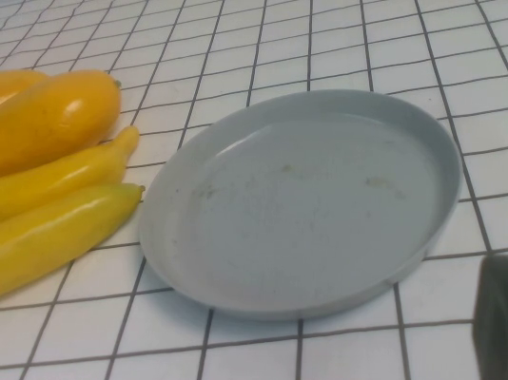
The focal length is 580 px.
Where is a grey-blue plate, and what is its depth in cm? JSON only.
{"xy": [311, 199], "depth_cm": 36.0}
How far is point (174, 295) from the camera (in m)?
0.327
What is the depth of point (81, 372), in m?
0.302
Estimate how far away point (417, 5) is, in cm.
52.7
